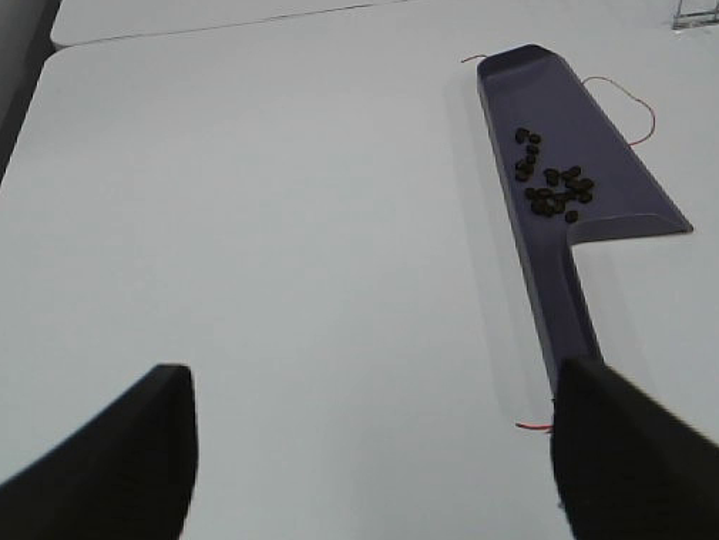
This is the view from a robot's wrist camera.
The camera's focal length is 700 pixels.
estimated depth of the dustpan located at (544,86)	0.55m.
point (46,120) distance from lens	0.59m.
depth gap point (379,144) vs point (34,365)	0.09m.
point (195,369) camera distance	0.43m.
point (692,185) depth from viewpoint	0.47m.
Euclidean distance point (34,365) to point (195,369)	0.10m.
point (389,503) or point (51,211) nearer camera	Point (389,503).
